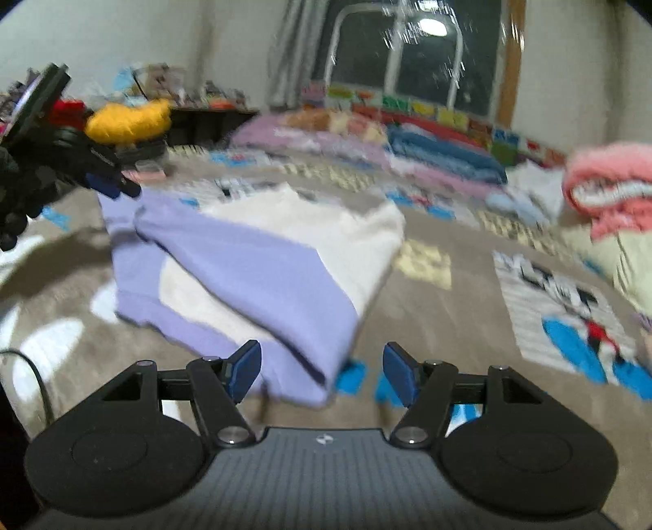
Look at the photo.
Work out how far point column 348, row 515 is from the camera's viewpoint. About 3.6 cm from the camera.
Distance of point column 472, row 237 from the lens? About 57.2 cm from the camera.
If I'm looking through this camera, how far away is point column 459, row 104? The camera is 147.1 cm from point column 459, row 104.
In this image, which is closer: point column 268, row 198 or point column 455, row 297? Point column 455, row 297, by the look of it.
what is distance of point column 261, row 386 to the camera 18.2 cm, roughly.
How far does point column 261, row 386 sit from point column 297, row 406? About 2.7 cm.
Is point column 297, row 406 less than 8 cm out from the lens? No
